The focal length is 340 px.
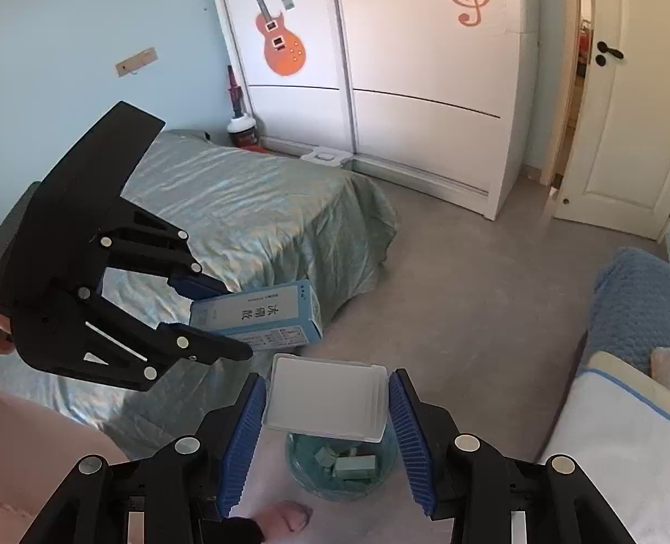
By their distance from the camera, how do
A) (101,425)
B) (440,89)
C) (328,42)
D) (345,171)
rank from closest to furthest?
(101,425) < (345,171) < (440,89) < (328,42)

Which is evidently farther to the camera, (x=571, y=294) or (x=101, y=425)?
(x=571, y=294)

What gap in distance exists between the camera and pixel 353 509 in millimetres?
722

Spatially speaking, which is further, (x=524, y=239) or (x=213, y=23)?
(x=213, y=23)

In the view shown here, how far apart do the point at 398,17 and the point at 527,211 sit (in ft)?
3.48

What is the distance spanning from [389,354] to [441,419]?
969mm

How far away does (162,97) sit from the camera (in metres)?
1.77

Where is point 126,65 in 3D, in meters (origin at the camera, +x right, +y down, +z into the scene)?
(-1.229, -1.267, 1.466)

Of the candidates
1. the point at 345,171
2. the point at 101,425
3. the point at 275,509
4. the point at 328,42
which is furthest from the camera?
the point at 328,42

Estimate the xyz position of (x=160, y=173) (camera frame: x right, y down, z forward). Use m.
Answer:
(-0.719, -0.418, 1.240)

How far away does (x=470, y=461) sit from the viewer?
0.216 feet

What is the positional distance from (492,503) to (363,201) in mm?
1063

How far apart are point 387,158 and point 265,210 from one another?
39.95 inches

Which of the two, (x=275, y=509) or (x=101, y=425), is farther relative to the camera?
(x=275, y=509)

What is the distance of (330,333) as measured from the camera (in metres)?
1.09

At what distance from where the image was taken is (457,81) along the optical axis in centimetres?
117.7

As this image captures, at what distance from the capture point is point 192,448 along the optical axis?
7.0cm

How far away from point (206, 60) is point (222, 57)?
136 mm

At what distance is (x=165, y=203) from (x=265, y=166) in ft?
1.21

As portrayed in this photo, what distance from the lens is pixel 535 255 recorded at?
123.8 centimetres

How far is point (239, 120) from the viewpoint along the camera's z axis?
7.171 ft

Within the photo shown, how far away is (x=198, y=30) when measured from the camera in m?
1.72

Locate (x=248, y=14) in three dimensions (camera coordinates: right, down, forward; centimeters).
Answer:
(-52.2, -161.3, 160.5)
